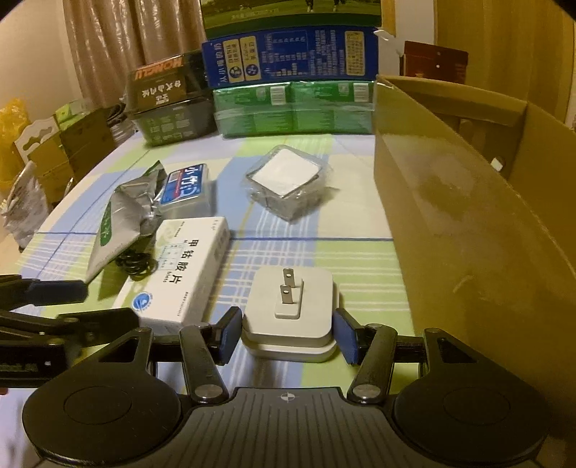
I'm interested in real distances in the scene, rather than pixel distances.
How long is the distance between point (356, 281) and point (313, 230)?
0.229ft

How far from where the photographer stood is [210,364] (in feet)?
0.230

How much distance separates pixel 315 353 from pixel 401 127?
0.538ft

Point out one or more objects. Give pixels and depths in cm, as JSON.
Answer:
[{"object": "white plug charger", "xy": [291, 317], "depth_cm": 14.0}, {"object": "open cardboard box", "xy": [467, 223], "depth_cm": 9.4}]

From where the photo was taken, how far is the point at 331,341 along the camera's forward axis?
14.1 centimetres

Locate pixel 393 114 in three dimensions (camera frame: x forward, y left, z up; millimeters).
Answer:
(185, -86, 108)

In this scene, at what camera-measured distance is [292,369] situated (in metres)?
0.159

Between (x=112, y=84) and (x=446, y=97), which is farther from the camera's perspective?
(x=112, y=84)

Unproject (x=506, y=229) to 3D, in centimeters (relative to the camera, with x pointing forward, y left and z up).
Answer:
(6.6, -7.1, 0.6)

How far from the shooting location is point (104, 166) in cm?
46.2

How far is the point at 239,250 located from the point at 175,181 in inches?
5.08

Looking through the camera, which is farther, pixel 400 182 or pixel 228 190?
pixel 228 190

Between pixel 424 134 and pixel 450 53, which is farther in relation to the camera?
pixel 450 53

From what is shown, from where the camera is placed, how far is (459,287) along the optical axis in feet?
0.338

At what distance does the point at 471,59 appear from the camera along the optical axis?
394 mm

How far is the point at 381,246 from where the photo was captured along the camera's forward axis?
232 mm

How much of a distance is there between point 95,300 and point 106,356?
0.668 feet

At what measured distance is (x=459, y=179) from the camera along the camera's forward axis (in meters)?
0.097
